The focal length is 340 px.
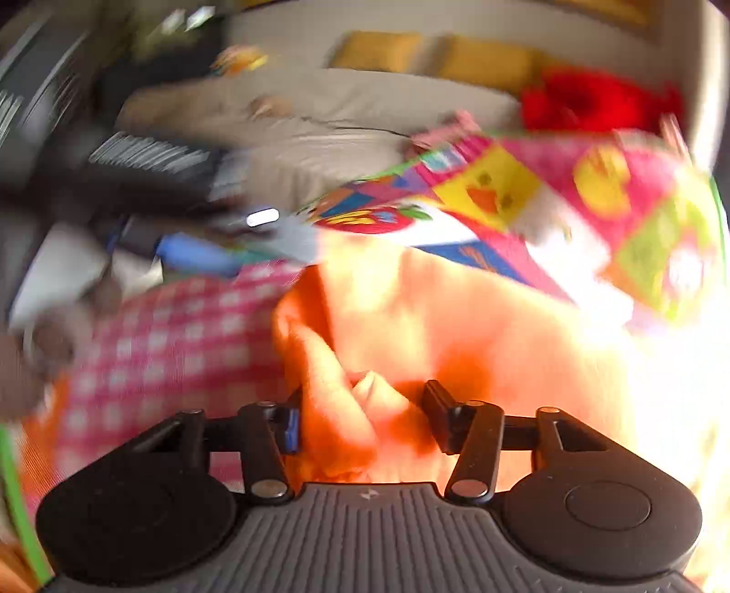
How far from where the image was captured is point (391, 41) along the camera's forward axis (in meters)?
1.187

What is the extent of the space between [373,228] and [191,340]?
0.733 ft

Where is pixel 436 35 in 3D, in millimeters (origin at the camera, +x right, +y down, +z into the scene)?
(297, -1198, 1112)

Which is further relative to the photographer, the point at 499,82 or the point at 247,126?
the point at 247,126

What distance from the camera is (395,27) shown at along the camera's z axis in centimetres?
117.9

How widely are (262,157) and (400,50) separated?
0.872m

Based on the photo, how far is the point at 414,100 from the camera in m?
1.145

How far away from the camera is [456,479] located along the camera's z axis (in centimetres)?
6.0

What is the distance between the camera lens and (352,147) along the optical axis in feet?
3.113

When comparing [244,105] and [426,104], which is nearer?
[426,104]

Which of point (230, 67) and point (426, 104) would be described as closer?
point (426, 104)

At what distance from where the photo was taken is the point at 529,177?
0.582 metres

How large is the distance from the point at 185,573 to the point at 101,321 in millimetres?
243

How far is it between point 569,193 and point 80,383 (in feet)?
2.255

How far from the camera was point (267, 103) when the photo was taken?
1.308 metres

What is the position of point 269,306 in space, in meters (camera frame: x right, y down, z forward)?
(-0.071, -0.002, 0.237)

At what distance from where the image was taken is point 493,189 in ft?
2.133

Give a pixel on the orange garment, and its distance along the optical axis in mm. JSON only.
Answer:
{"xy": [456, 319], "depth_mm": 155}
